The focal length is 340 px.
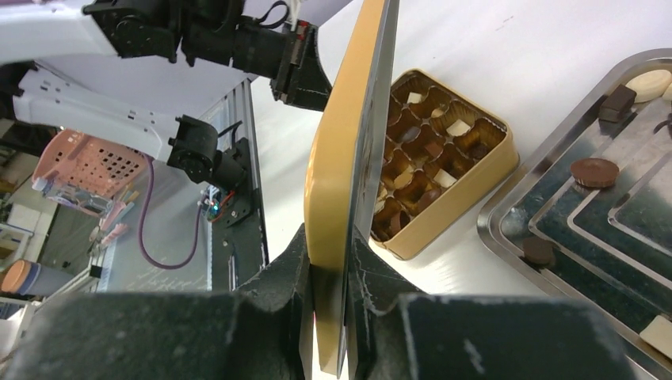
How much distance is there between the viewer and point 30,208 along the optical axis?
3.890m

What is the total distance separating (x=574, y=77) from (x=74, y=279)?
1062mm

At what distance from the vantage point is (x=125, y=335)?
3.2cm

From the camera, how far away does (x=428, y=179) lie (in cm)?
38.3

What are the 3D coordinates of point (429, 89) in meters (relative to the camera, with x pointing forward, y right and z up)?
(0.428, 0.119, 0.127)

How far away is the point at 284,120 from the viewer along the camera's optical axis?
2.177 feet

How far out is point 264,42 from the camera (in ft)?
1.289

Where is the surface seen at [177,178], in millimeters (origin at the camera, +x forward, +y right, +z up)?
(806, -371, 30)

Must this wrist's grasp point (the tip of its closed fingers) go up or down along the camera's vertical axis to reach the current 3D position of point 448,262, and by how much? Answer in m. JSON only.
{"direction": "down", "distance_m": 0.059}

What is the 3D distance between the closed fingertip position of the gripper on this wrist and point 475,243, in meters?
0.259

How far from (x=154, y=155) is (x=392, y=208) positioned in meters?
0.385

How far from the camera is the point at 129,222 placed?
2.760ft

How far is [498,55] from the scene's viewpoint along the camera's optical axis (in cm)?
44.7

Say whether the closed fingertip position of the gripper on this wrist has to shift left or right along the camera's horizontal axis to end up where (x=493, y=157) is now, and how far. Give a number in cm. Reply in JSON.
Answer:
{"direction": "right", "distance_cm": 15.9}

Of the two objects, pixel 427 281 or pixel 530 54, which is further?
pixel 530 54

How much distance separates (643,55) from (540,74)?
91mm

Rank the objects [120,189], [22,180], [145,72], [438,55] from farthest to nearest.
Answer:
[22,180] > [120,189] > [145,72] > [438,55]

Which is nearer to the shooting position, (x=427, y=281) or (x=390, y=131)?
(x=427, y=281)

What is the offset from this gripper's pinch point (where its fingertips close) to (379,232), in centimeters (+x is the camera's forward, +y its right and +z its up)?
(23.5, 5.2, -2.9)

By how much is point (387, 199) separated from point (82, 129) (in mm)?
444

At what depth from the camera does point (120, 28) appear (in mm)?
352

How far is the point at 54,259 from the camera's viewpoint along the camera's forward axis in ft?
11.066

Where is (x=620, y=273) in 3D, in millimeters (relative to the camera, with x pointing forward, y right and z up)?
(280, 236, -68)

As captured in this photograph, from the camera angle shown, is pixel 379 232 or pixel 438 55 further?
pixel 438 55

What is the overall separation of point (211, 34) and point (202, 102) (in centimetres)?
52.9

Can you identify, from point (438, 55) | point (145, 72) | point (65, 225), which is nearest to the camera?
point (438, 55)

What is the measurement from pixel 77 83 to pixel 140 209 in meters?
0.310
